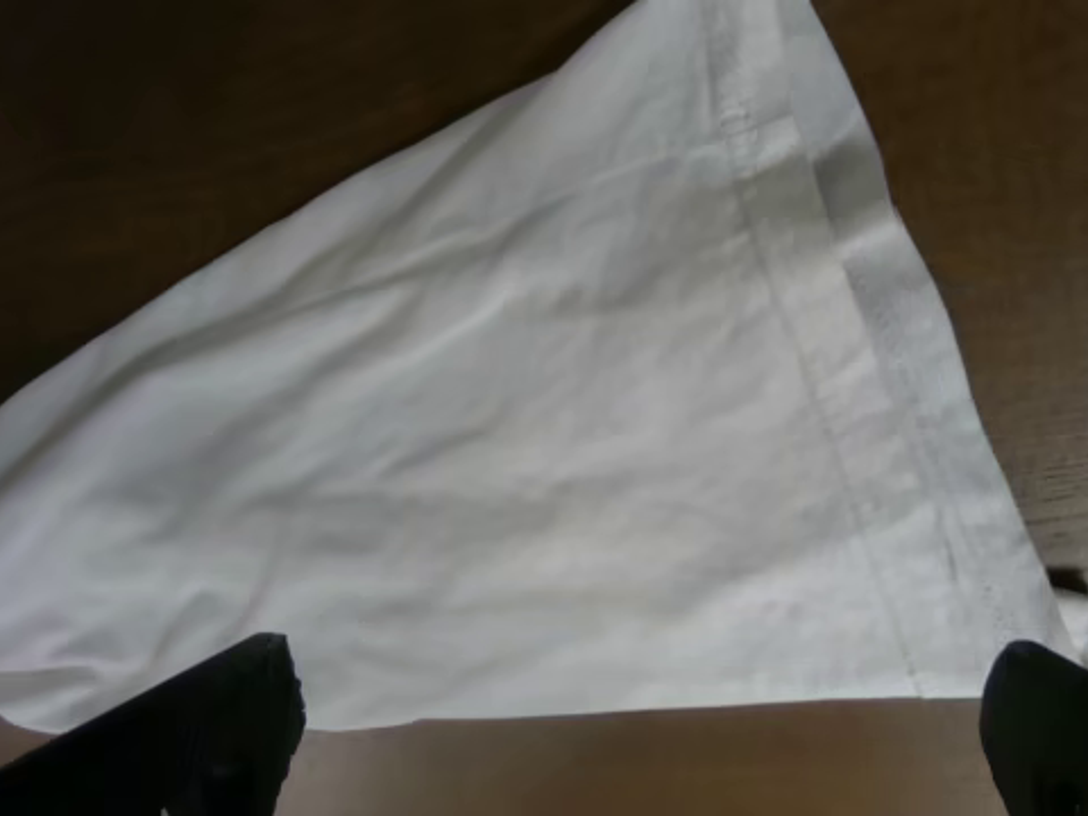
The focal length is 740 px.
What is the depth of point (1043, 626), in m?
0.226
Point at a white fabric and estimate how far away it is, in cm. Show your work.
Position in the image: (508, 440)
Opposite edges: (459, 124), (498, 714)
Size in pixels = √((498 - 459)² + (714 - 124)²) = 591 px
Physical size ≈ 21.0 cm
Depth = focal length · physical size / size in pixels = 740 · 21.0 / 591 = 26.3 cm
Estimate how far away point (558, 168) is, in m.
0.222
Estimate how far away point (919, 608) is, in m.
0.232
